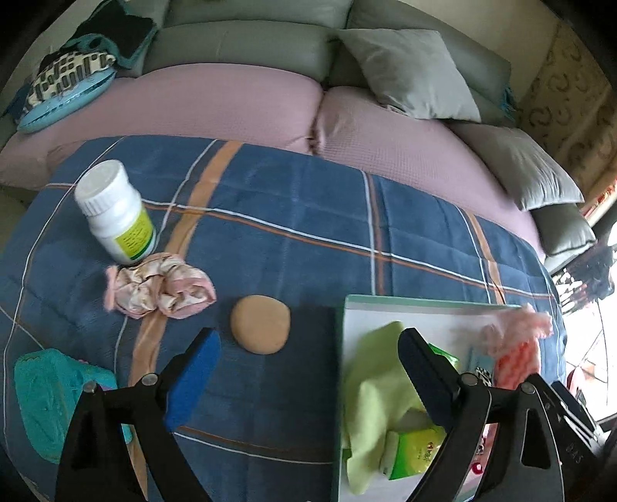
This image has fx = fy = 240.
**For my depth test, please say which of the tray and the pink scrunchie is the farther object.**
The tray

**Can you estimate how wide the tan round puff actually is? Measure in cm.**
5.0cm

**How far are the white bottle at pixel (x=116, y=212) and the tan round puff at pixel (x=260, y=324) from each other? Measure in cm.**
15.4cm

